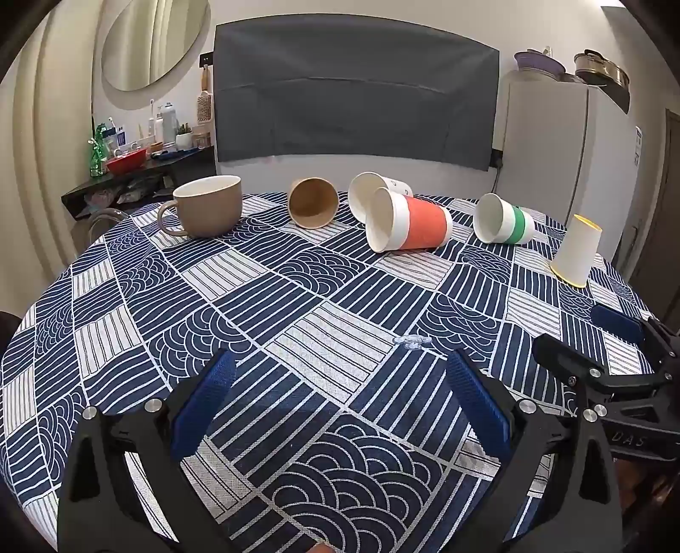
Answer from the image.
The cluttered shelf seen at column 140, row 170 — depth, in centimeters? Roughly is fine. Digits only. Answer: 62
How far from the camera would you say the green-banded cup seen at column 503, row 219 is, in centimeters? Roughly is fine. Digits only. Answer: 30
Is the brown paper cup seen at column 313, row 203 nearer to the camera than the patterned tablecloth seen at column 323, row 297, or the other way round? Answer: patterned tablecloth
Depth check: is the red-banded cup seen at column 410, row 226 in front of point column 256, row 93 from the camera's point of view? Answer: yes
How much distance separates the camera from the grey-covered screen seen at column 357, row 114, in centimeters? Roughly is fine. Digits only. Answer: 83
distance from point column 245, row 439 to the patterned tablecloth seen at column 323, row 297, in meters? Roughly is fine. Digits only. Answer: 0.14
